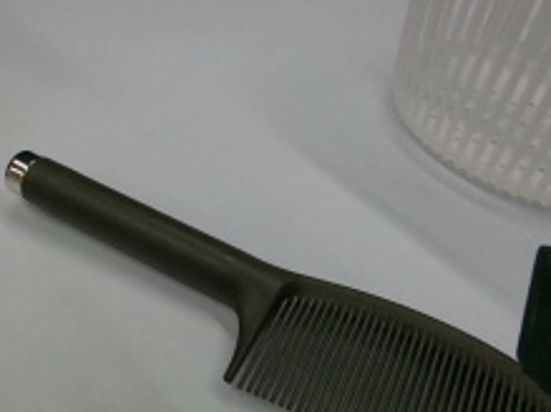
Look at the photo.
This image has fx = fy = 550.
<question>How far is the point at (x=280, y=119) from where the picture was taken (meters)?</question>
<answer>Approximately 0.268 meters</answer>
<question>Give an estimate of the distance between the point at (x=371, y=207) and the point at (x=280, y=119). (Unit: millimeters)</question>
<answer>Approximately 67 millimeters</answer>
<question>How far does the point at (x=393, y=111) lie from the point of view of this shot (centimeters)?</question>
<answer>Approximately 28.0 centimeters</answer>
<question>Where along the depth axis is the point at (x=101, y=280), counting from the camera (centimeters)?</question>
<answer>Approximately 19.2 centimeters</answer>
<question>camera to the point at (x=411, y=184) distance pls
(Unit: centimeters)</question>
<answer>Approximately 24.4 centimeters</answer>
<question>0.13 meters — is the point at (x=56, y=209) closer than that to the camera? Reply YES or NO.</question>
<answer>NO</answer>
